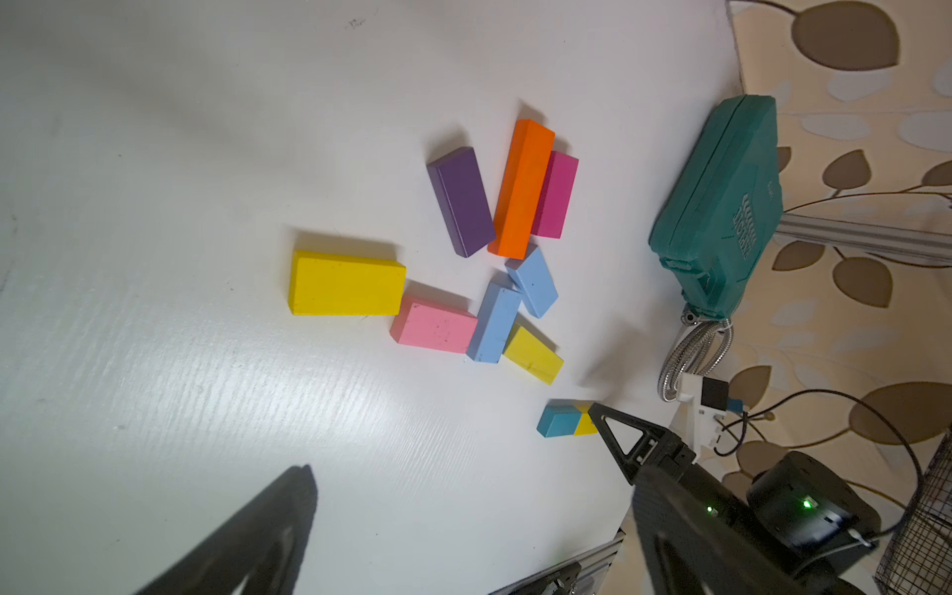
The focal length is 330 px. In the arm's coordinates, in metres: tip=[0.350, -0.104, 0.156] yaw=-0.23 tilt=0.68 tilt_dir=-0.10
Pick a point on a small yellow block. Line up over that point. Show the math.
Small yellow block: pixel (338, 286)
Spot straight below the gripper: (327, 314)
Offset right in the picture: about 0.005 m
Offset up in the picture: about 0.020 m
Picture right, in the arm's axes = (cos(yaw), sin(yaw)) = (cos(-0.23), sin(-0.23)) = (0.974, -0.228)
Picture up, in the arm's axes = (-sin(yaw), cos(yaw)) = (0.228, 0.974)
Move = offset right * picture right + offset up * picture up = 0.005 * (0.974, -0.228) + 0.020 * (0.228, 0.974) = (0.009, 0.018) m
Target = tip + move = (0.350, -0.104) + (0.009, 0.018) = (0.359, -0.086) m
Length of the move = sqrt(0.009^2 + 0.018^2) = 0.02012 m
Lined up already (within 0.02 m)? 0.02012 >= 0.02, so no
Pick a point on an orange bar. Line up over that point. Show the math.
Orange bar: pixel (533, 139)
Spot straight below the gripper: (327, 314)
Offset right in the picture: about 0.145 m
Offset up in the picture: about 0.090 m
Picture right, in the arm's axes = (cos(yaw), sin(yaw)) = (cos(-0.23), sin(-0.23)) = (0.974, -0.228)
Picture up, in the arm's axes = (-sin(yaw), cos(yaw)) = (0.228, 0.974)
Move = offset right * picture right + offset up * picture up = 0.145 * (0.974, -0.228) + 0.090 * (0.228, 0.974) = (0.162, 0.055) m
Target = tip + move = (0.350, -0.104) + (0.162, 0.055) = (0.512, -0.049) m
Length of the move = sqrt(0.162^2 + 0.055^2) = 0.171 m
Lined up already (within 0.02 m)? 0.171 >= 0.02, so no
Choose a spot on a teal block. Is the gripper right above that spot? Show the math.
Teal block: pixel (560, 420)
Spot straight below the gripper: (327, 314)
Offset right in the picture: about 0.217 m
Offset up in the picture: about -0.179 m
Picture right, in the arm's axes = (cos(yaw), sin(yaw)) = (cos(-0.23), sin(-0.23)) = (0.974, -0.228)
Picture up, in the arm's axes = (-sin(yaw), cos(yaw)) = (0.228, 0.974)
Move = offset right * picture right + offset up * picture up = 0.217 * (0.974, -0.228) + (-0.179) * (0.228, 0.974) = (0.171, -0.224) m
Target = tip + move = (0.350, -0.104) + (0.171, -0.224) = (0.521, -0.328) m
Length of the move = sqrt(0.171^2 + (-0.224)^2) = 0.282 m
Lined up (within 0.02 m)? 0.282 >= 0.02, so no
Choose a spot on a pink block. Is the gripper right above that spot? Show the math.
Pink block: pixel (563, 166)
Spot straight below the gripper: (327, 314)
Offset right in the picture: about 0.178 m
Offset up in the picture: about 0.073 m
Picture right, in the arm's axes = (cos(yaw), sin(yaw)) = (cos(-0.23), sin(-0.23)) = (0.974, -0.228)
Picture up, in the arm's axes = (-sin(yaw), cos(yaw)) = (0.228, 0.974)
Move = offset right * picture right + offset up * picture up = 0.178 * (0.974, -0.228) + 0.073 * (0.228, 0.974) = (0.190, 0.031) m
Target = tip + move = (0.350, -0.104) + (0.190, 0.031) = (0.540, -0.073) m
Length of the move = sqrt(0.190^2 + 0.031^2) = 0.193 m
Lined up (within 0.02 m)? 0.193 >= 0.02, so no
